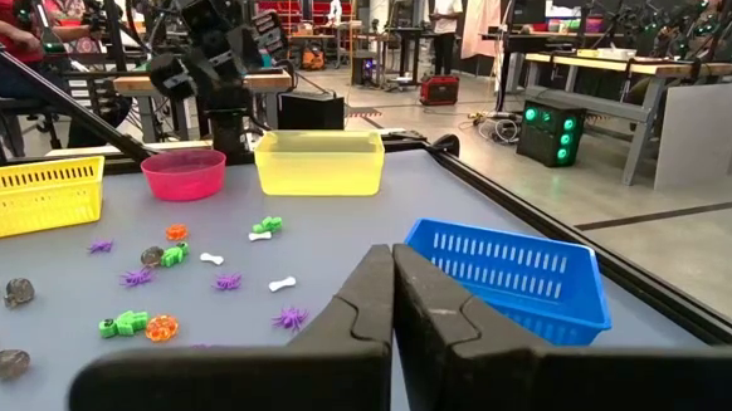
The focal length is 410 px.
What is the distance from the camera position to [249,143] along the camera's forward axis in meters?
0.751

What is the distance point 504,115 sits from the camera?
13.423 feet

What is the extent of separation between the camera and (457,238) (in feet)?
1.277

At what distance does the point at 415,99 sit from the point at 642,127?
247.7cm

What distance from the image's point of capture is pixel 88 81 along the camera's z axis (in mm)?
1724

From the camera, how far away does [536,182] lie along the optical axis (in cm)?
301.8

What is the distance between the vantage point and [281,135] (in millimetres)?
663

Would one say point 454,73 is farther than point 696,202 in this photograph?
Yes

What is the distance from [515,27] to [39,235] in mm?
3770

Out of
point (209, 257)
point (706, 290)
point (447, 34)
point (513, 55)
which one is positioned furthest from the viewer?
point (447, 34)

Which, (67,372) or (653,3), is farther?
(653,3)

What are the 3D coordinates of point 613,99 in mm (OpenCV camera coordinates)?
(1944, -833, 3255)

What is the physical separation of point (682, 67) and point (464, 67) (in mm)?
2602

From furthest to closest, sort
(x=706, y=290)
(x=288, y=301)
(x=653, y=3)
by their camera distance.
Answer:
(x=653, y=3)
(x=706, y=290)
(x=288, y=301)

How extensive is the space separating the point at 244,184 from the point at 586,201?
2.640m

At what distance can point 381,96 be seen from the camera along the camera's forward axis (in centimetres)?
482.5

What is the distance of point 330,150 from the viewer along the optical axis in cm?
68.5

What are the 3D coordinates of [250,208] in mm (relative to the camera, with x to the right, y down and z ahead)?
(-156, 3, 545)

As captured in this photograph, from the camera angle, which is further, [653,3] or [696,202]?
[653,3]

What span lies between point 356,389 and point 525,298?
376 mm

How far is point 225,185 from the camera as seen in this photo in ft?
2.044

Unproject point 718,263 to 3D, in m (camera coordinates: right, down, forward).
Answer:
(1.727, 0.283, 2.046)

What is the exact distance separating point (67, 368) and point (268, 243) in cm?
21.8
